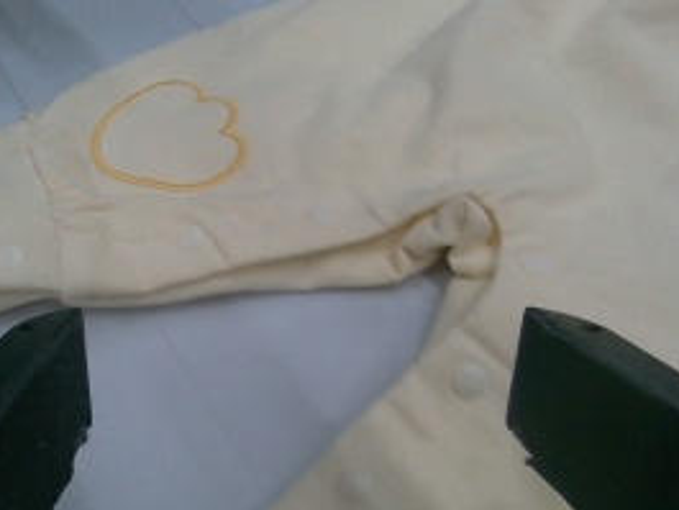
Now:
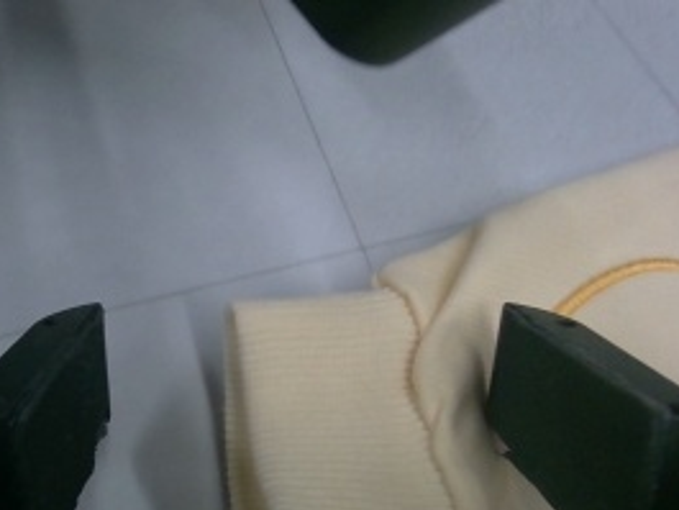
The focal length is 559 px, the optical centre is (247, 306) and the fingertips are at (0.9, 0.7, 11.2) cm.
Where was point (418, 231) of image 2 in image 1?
[53, 93]
